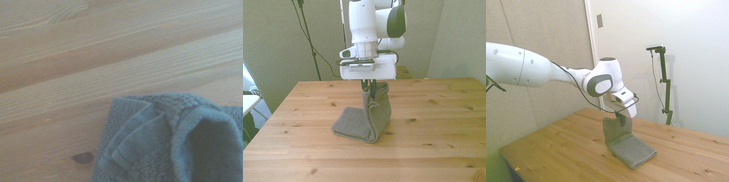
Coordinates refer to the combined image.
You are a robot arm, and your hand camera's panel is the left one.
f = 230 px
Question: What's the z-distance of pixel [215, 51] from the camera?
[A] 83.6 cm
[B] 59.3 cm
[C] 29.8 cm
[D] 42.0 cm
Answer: C

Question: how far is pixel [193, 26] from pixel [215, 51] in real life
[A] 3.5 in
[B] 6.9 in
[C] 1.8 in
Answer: C

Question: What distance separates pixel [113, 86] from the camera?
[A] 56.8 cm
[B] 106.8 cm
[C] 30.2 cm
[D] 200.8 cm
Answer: C

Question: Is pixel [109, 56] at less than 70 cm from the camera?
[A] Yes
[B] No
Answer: A

